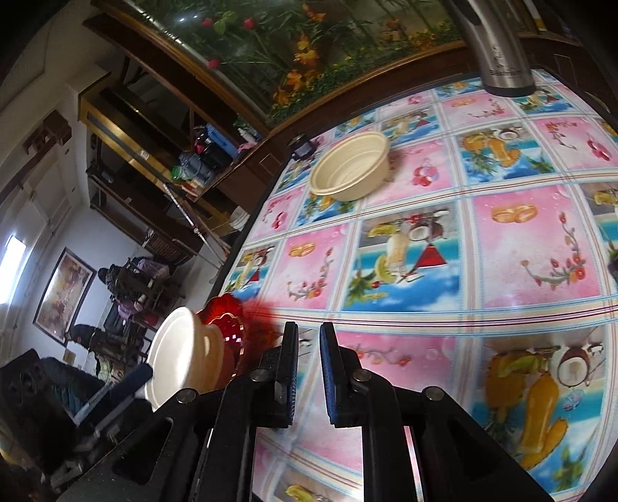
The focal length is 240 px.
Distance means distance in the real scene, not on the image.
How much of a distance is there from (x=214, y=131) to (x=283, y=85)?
2.100 feet

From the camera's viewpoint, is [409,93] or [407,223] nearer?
[407,223]

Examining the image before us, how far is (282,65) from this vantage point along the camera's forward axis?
38.30 inches

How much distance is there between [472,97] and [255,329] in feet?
1.892

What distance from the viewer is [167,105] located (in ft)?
5.133

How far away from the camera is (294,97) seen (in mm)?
1139

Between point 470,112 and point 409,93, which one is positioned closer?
point 470,112

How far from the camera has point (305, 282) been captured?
316mm

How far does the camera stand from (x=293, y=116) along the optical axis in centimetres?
121.6

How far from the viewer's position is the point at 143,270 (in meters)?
2.814

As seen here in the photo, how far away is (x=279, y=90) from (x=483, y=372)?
1545mm

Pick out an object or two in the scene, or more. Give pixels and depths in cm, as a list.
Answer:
- white plate [174, 351]: 30.0 cm
- red plate [224, 320]: 34.8 cm

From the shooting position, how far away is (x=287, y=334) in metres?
0.109

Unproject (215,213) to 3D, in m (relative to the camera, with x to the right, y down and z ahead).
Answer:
(-0.884, -0.524, 2.186)

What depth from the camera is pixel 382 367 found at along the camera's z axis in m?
0.185

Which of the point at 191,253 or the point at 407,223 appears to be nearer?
the point at 407,223

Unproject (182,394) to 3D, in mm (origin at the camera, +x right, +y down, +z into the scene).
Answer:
(-43, 45, 67)

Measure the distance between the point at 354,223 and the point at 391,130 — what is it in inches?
9.97
